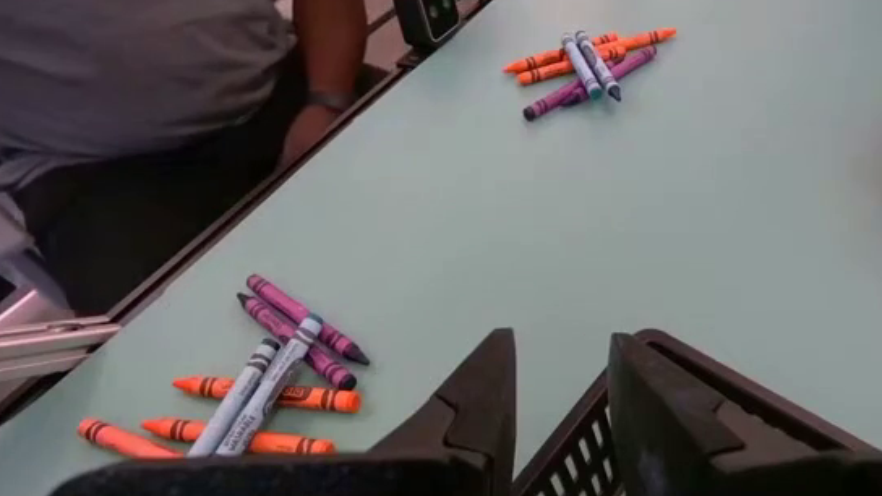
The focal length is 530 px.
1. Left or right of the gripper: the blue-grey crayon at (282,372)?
Left
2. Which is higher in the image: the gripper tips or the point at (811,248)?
The point at (811,248)
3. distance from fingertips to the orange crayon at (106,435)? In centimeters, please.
Approx. 22.6 cm
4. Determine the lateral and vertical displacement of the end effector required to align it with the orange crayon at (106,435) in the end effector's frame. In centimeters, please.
18.6 cm to the left; 9.2 cm down
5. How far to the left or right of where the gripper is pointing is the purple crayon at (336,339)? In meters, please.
0.092 m to the left
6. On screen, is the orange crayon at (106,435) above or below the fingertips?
Below
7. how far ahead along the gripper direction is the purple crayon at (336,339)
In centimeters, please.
Approx. 12.1 cm
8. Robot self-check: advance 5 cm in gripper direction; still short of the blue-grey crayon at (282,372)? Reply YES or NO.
YES
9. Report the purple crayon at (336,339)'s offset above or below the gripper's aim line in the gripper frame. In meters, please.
0.062 m down
